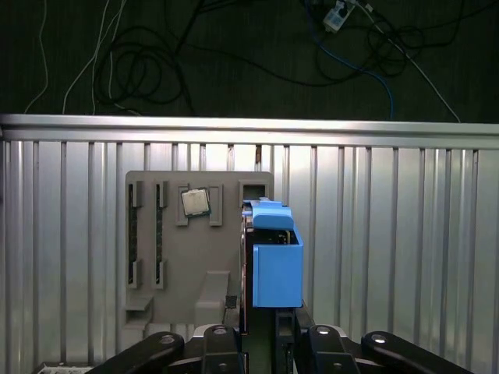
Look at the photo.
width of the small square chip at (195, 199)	0.04m
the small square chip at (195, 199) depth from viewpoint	0.42m
